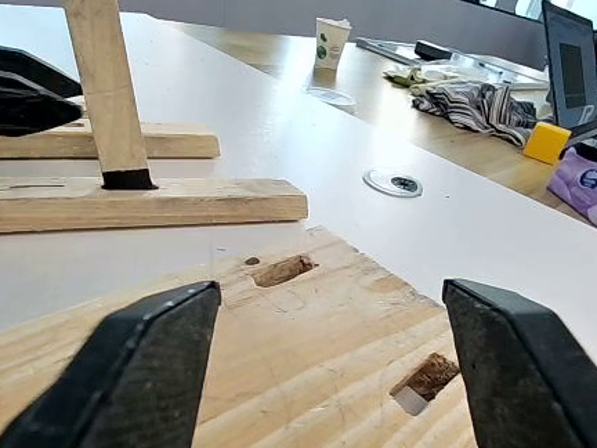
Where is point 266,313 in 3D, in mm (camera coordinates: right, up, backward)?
(-14, -39, -182)

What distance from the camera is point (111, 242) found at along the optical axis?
25.6 cm

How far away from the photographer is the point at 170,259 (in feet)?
0.828

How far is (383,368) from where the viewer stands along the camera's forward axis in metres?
0.164

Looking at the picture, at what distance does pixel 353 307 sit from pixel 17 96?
18.4 centimetres

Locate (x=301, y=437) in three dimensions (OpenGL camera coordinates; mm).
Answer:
(1, -71, -132)

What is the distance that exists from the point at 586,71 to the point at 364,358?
0.926 meters

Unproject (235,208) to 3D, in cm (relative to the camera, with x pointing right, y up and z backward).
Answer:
(-4.2, 1.0, -28.9)

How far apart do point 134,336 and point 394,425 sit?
11.0 centimetres

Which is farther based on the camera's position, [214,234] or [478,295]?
[214,234]

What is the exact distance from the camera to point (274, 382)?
0.150 m

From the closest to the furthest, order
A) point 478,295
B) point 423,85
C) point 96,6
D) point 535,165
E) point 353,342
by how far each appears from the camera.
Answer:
point 478,295
point 353,342
point 96,6
point 535,165
point 423,85

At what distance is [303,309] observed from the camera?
189 millimetres

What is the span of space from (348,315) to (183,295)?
0.115m

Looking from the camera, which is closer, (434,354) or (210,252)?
(434,354)

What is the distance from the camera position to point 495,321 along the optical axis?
0.071 metres

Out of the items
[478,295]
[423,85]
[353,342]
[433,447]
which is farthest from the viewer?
[423,85]

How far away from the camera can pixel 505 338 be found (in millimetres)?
67

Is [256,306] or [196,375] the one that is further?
[256,306]

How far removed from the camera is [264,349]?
0.537 ft

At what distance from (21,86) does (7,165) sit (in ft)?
0.407

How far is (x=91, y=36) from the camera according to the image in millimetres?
233

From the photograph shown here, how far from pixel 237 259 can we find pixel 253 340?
0.197 feet
